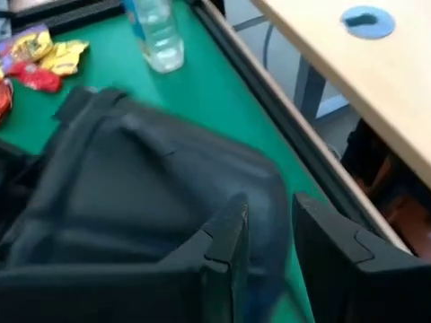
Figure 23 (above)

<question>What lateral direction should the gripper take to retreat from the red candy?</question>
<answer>right</answer>
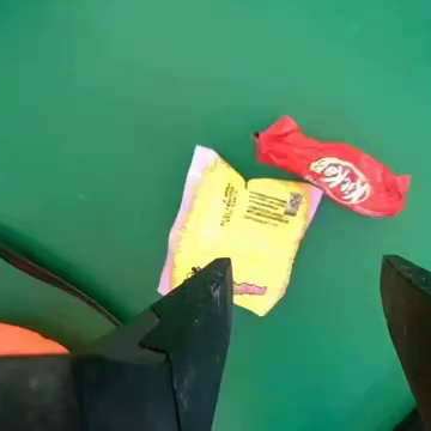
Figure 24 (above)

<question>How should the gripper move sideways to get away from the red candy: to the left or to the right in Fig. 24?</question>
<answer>left</answer>
